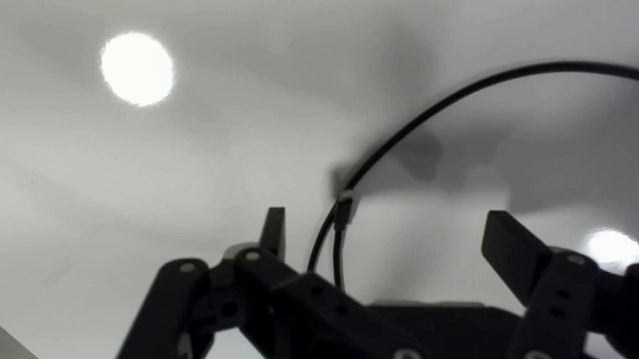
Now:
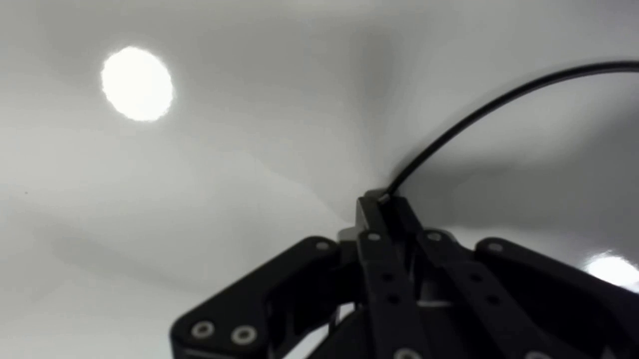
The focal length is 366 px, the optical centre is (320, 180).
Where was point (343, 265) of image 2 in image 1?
on the gripper
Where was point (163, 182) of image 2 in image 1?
[168, 159]
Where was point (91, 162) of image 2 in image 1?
[101, 142]
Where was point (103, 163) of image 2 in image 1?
[111, 142]
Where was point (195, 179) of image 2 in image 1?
[197, 156]
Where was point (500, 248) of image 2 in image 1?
on the gripper
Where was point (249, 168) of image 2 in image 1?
[246, 144]
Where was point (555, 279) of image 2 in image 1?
on the gripper
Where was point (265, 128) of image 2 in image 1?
[260, 106]
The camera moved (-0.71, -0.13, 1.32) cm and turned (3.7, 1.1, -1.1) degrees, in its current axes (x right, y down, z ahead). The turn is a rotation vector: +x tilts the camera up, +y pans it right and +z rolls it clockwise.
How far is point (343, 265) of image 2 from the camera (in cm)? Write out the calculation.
Same point in image 1: it moves with the camera, so can't triangulate
Depth by eye ≈ 12.1 cm
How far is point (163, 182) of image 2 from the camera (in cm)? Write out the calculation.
Same point in image 1: (168, 159)
Lens distortion: small
Without the rotation = (168, 159) rotated by (-3.7, -1.1, 1.1) degrees = (160, 180)
Parallax in x = 160 − 163 = -3 px, too small to triangulate
Depth by eye ≈ 18.3 cm
